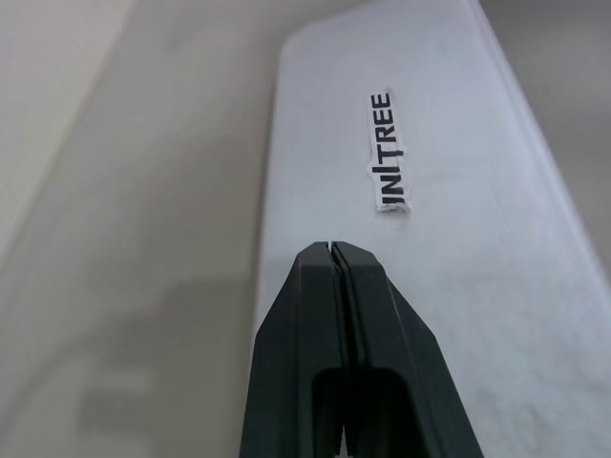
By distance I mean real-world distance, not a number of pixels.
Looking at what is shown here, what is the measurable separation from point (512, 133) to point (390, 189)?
41 millimetres

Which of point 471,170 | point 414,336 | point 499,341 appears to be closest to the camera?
point 414,336

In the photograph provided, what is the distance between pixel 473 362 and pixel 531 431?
0.055ft

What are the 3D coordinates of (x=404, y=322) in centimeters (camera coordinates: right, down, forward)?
(1.8, 1.7, 6.9)

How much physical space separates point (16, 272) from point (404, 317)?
23.1 centimetres

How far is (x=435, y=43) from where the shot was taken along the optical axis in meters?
0.138

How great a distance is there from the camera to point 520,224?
0.101m

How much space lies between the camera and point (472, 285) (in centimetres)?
9.5

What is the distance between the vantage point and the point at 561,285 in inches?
3.55

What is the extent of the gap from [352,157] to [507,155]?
47 millimetres

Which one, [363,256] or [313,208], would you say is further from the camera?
[313,208]

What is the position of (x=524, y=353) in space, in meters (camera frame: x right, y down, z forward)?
(0.050, 0.028, 0.085)

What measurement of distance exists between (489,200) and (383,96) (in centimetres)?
5.6

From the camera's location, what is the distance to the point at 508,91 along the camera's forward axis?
0.403 ft

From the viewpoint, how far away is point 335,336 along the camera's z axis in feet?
0.203

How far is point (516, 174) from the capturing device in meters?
0.108

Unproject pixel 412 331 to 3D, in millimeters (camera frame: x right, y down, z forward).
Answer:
(19, 18, 67)

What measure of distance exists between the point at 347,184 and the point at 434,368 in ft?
0.234

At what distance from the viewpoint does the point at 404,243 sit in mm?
106

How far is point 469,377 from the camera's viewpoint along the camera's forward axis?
0.277 ft

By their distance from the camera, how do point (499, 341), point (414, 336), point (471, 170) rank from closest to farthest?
point (414, 336) < point (499, 341) < point (471, 170)

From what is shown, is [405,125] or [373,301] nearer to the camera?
[373,301]

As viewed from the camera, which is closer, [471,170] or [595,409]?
[595,409]
